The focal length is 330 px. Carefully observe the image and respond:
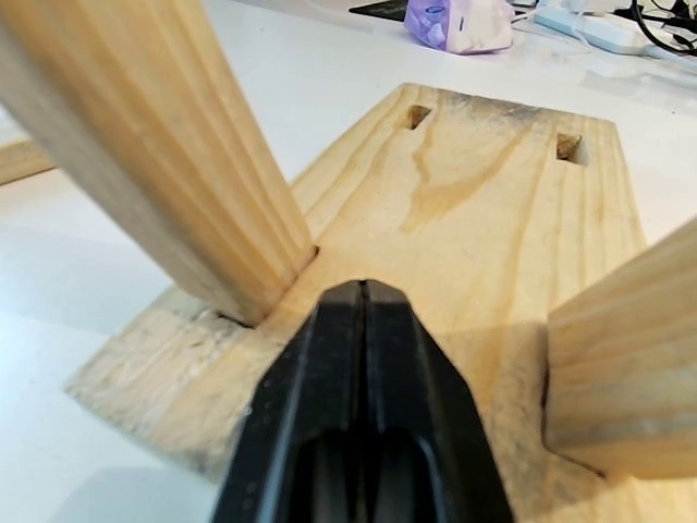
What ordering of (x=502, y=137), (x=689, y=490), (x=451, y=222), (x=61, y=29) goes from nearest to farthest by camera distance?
(x=61, y=29)
(x=689, y=490)
(x=451, y=222)
(x=502, y=137)

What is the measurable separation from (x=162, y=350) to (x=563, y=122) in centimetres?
21.9

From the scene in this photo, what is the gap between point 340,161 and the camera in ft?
0.49

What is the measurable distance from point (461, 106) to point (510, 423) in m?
0.17

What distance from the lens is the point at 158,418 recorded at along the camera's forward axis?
0.250ft

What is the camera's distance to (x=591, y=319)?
81 millimetres

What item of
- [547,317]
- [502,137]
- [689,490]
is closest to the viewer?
[689,490]

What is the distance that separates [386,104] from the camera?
0.617ft

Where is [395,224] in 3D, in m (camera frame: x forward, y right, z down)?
(0.123, 0.016, -0.020)

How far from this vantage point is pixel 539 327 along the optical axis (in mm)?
97

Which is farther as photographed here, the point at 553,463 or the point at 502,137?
the point at 502,137

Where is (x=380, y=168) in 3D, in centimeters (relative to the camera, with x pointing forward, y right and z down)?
(14.6, 1.2, -4.8)

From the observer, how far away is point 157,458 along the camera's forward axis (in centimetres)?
7.6

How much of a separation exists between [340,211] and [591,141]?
14.3 centimetres

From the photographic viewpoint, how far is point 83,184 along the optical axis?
0.225 ft

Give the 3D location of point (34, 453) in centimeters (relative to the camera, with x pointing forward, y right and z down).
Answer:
(7.7, -7.6, 4.2)

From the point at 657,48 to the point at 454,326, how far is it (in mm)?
565

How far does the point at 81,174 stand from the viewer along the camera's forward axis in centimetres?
6.7

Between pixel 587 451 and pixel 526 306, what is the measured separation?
0.04m

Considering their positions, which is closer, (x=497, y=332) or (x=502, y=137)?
(x=497, y=332)

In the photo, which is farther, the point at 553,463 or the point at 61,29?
the point at 553,463

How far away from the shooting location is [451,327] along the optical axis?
0.10m

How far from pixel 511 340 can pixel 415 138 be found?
0.11 meters
